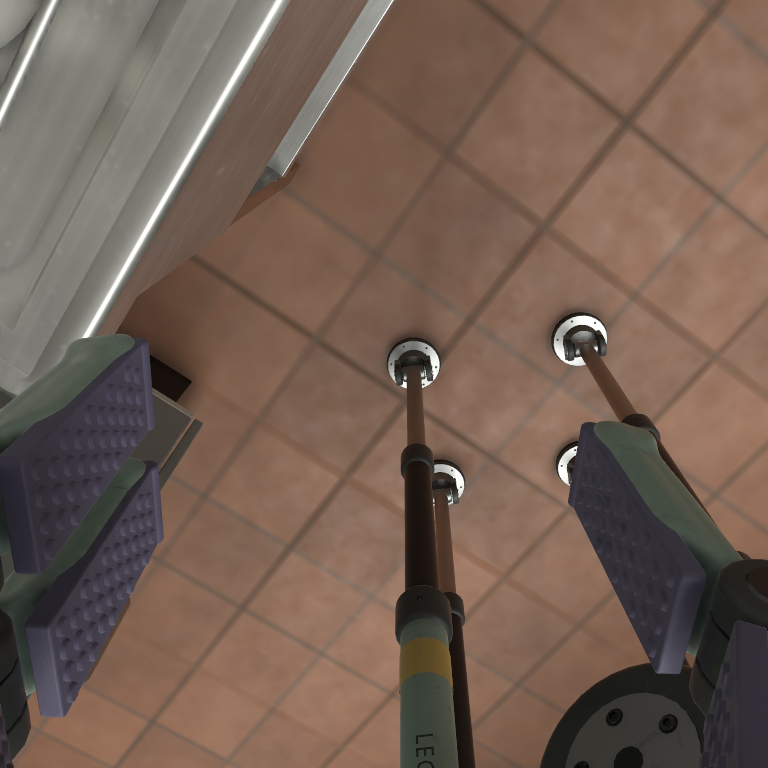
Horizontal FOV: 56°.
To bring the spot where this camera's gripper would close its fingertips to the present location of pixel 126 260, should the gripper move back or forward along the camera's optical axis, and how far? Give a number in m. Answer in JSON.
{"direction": "forward", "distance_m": 0.208}

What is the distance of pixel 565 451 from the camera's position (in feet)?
4.42

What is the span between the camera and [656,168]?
3.841ft

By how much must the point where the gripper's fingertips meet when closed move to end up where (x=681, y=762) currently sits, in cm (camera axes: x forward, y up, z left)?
(16.7, -13.9, -12.7)

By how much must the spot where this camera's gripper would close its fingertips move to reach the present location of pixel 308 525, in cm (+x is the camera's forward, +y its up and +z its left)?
(132.0, -26.8, 14.9)

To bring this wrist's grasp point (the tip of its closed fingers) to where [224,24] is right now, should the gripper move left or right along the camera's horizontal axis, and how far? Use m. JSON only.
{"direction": "left", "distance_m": 0.064}

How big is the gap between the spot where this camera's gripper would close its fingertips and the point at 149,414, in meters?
0.04

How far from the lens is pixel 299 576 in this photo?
4.919 ft

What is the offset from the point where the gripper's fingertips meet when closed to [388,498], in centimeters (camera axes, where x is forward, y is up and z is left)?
(129.0, -20.8, -1.2)

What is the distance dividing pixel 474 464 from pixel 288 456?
36.1 centimetres

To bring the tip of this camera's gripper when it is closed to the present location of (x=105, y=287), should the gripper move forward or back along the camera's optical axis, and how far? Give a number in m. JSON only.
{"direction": "forward", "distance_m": 0.214}

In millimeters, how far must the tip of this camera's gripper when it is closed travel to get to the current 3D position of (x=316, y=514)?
1339

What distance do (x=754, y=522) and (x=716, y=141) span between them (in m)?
0.74

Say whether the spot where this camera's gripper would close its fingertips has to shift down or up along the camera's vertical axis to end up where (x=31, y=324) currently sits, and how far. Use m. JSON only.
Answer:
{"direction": "up", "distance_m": 0.048}

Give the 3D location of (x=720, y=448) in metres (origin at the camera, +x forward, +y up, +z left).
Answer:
(1.354, -0.122, -0.635)

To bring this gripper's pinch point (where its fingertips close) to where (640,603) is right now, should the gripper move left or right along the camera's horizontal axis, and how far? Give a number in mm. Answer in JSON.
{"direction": "right", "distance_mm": 43}

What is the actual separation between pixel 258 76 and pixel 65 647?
292mm

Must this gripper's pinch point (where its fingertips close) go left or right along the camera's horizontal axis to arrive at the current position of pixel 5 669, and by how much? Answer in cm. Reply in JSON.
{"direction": "left", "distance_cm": 4.8}

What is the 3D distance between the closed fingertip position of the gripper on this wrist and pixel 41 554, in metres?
0.06

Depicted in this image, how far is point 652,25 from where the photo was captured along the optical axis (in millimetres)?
1094
